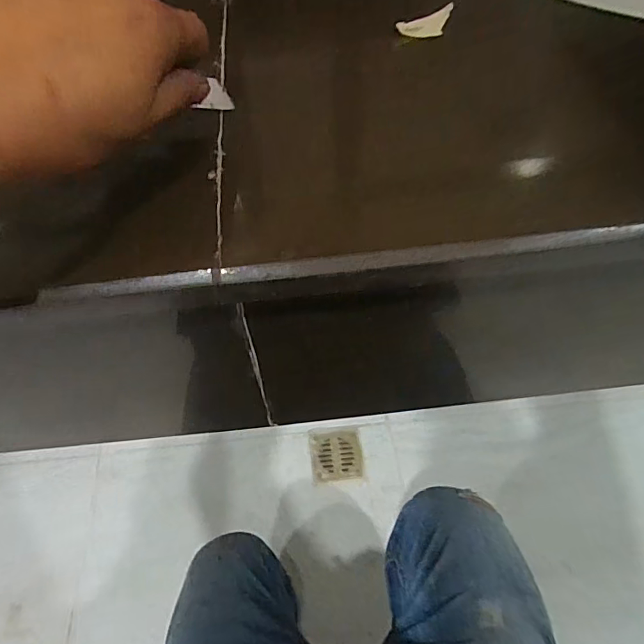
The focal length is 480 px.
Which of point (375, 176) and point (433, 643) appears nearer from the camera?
point (433, 643)

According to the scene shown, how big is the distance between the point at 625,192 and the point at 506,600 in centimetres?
41.3

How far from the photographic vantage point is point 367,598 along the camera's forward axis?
2.760ft

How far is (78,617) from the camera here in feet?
2.83

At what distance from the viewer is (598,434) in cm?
101.5

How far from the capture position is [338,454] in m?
1.00

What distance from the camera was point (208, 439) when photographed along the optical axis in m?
1.03

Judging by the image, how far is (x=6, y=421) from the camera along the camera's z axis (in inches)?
16.63

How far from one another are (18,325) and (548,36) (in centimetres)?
50.8

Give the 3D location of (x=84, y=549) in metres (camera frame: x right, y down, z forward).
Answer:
(-0.455, 0.434, 0.920)

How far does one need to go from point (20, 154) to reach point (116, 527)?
3.100ft

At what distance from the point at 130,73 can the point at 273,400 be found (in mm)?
386

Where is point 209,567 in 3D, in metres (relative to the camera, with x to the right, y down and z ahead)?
(-0.151, 0.326, 0.650)

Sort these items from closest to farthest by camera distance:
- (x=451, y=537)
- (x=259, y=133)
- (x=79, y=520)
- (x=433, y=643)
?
(x=433, y=643)
(x=451, y=537)
(x=259, y=133)
(x=79, y=520)

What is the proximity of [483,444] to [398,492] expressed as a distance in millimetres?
202

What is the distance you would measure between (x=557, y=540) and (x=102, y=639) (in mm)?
822

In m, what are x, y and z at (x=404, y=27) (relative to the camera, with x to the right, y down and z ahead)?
(0.055, -0.197, 0.316)

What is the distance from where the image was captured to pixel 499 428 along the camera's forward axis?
101.6 centimetres

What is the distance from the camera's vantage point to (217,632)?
22.53 inches

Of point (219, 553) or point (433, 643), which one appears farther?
point (219, 553)

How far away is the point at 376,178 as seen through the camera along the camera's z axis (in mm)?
616

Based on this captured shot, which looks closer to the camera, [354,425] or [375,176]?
[375,176]

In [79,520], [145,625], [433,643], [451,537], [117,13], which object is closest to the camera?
[117,13]
